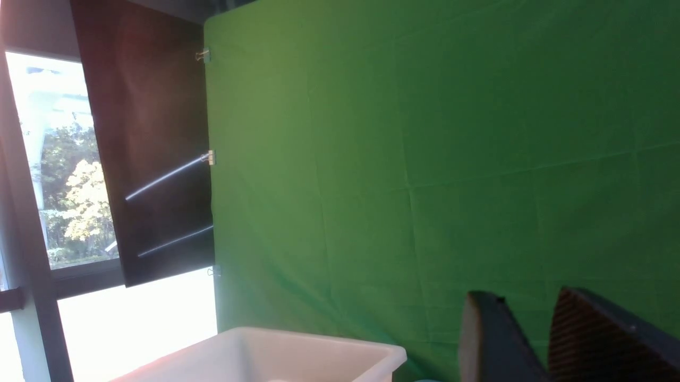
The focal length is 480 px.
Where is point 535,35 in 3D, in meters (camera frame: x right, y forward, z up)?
(0.267, 0.696, 0.237)

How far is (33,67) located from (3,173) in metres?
0.268

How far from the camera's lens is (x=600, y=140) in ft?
2.148

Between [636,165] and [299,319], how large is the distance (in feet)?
2.079

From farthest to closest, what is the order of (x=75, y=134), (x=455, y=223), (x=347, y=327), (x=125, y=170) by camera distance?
(x=75, y=134) > (x=125, y=170) > (x=347, y=327) > (x=455, y=223)

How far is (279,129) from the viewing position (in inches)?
37.97

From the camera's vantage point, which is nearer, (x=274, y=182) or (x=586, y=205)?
(x=586, y=205)

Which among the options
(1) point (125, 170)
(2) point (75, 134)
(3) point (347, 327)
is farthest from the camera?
(2) point (75, 134)

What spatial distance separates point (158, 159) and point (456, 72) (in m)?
0.702

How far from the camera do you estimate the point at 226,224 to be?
41.61 inches

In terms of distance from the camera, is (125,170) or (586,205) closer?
(586,205)

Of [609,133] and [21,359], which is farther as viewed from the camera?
[21,359]

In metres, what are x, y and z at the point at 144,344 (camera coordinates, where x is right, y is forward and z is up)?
(-0.577, 1.362, -0.407)

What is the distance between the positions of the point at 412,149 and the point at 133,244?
674mm

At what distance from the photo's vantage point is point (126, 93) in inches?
41.79

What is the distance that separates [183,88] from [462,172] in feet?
2.328

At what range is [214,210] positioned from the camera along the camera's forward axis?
42.35 inches

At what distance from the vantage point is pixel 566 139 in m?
0.678

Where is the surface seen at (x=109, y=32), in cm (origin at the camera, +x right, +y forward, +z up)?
(-51.5, 103.8, 36.0)

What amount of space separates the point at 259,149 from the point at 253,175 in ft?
0.189

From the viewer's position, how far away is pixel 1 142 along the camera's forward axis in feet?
3.681

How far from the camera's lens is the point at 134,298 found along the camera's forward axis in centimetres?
134.6

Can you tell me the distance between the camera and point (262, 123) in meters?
0.990
